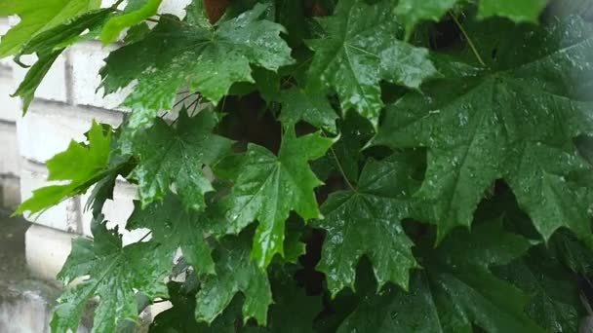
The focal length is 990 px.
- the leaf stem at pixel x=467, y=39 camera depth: 78.8 cm
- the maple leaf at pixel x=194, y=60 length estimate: 14.9 cm
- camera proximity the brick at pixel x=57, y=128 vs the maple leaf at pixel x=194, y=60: the maple leaf
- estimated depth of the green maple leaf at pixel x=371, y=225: 80.5 cm
